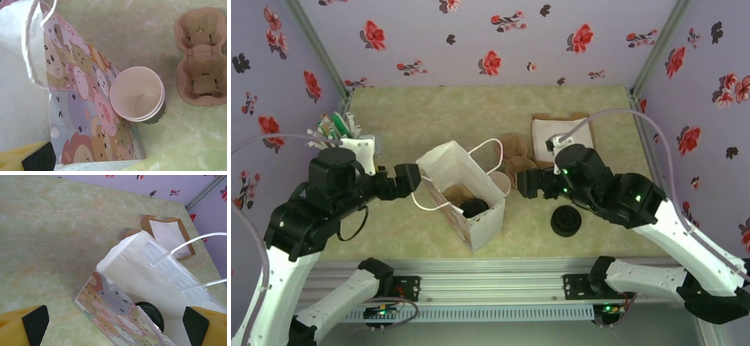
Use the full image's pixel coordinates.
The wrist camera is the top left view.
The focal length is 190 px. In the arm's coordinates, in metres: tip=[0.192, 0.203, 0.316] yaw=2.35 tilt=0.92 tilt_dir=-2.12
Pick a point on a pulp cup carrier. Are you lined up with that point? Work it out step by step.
Pulp cup carrier: at (204, 58)
Going straight down, the gripper lands at: (195, 159)
Gap right in the image ≈ 0.046 m
Gap up in the image ≈ 0.177 m
Image right, in the arm's axes = (cos(yaw), sin(yaw)) = (cos(2.35), sin(2.35)) = (-0.703, 0.711)
Image up, in the arm's axes = (-sin(yaw), cos(yaw)) = (-0.711, -0.703)
Move = gap right * image right + gap up * image up = 0.046 * (-0.703, 0.711) + 0.177 * (-0.711, -0.703) = (-0.158, -0.092) m
New position = tip + move = (0.192, 0.203) + (-0.158, -0.092) = (0.034, 0.111) m
Length of the move = sqrt((-0.158)^2 + (-0.092)^2) = 0.183 m
Lined up (within 0.02 m)? 0.183 >= 0.02, so no
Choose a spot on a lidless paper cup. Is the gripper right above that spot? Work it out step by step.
Lidless paper cup: at (138, 95)
Going straight down, the gripper lands at: (195, 159)
Gap right in the image ≈ -0.097 m
Gap up in the image ≈ 0.124 m
Image right, in the arm's axes = (cos(yaw), sin(yaw)) = (cos(2.35), sin(2.35)) = (-0.703, 0.711)
Image up, in the arm's axes = (-sin(yaw), cos(yaw)) = (-0.711, -0.703)
Move = gap right * image right + gap up * image up = -0.097 * (-0.703, 0.711) + 0.124 * (-0.711, -0.703) = (-0.020, -0.156) m
New position = tip + move = (0.192, 0.203) + (-0.020, -0.156) = (0.172, 0.047) m
Length of the move = sqrt((-0.020)^2 + (-0.156)^2) = 0.157 m
Lined up (within 0.02 m)? 0.157 >= 0.02, so no
